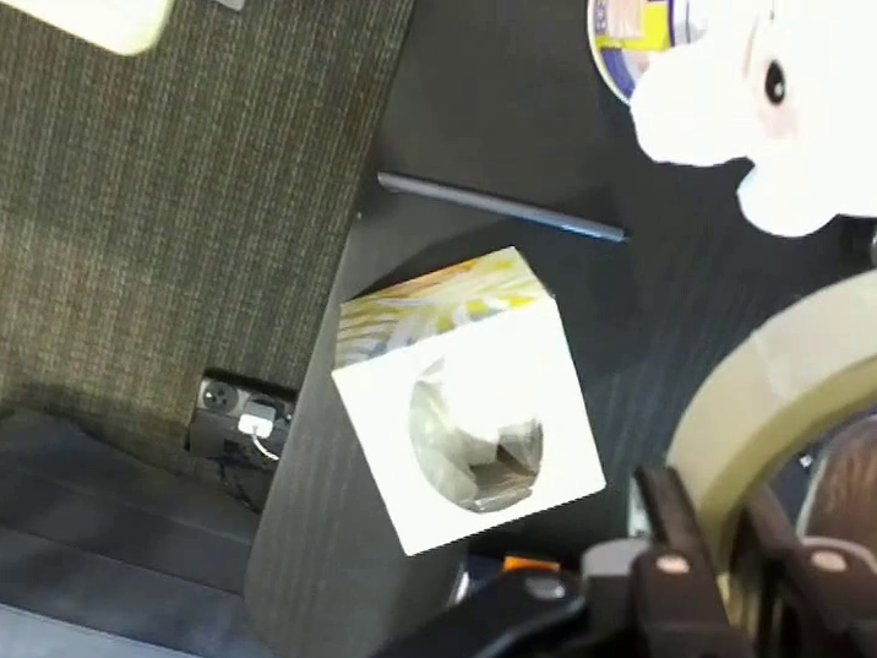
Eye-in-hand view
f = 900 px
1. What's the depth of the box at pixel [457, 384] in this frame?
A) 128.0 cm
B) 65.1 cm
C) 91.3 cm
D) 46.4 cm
D
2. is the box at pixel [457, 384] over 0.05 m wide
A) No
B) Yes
B
